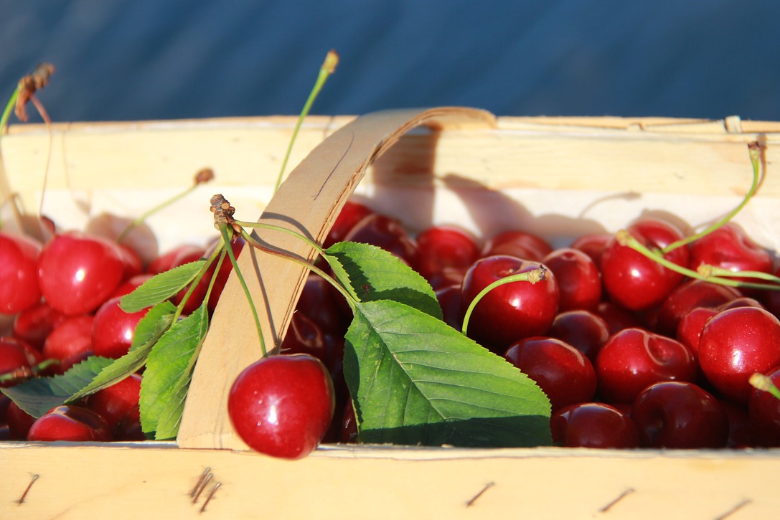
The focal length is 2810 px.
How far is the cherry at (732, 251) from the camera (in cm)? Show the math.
Endpoints: (689, 254), (772, 258)
True size: about 2.4 cm
Apparent size = sqrt((772 - 689)^2 + (258 - 254)^2) = 83 px
Depth = focal length * true size / apparent size = 2810 * 2.4 / 83 = 81.3 cm
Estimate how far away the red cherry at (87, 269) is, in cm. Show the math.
Endpoints: (38, 273), (124, 273)
True size: about 2.6 cm
Apparent size = 124 - 38 = 86 px
Depth = focal length * true size / apparent size = 2810 * 2.6 / 86 = 85.0 cm
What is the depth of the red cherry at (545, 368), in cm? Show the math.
Endpoints: (528, 338), (586, 402)
True size: about 2.3 cm
Apparent size = sqrt((586 - 528)^2 + (402 - 338)^2) = 86 px
Depth = focal length * true size / apparent size = 2810 * 2.3 / 86 = 75.2 cm
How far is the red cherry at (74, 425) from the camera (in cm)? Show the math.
Endpoints: (28, 430), (110, 430)
True size: about 2.2 cm
Apparent size = 110 - 28 = 82 px
Depth = focal length * true size / apparent size = 2810 * 2.2 / 82 = 75.4 cm
